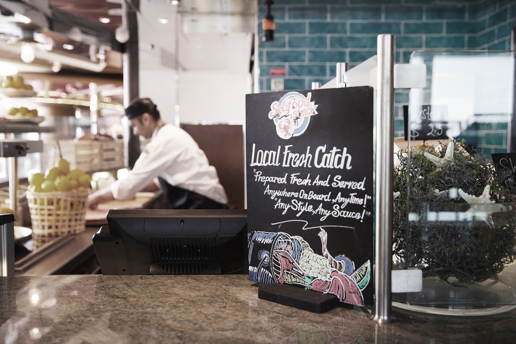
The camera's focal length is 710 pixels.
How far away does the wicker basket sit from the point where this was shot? About 3.27 metres.
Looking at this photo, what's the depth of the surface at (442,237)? About 1.94 metres.
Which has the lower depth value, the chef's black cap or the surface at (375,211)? The surface at (375,211).
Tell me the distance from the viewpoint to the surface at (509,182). About 1.99 metres.
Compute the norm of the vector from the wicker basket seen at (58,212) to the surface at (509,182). About 2.08 metres.
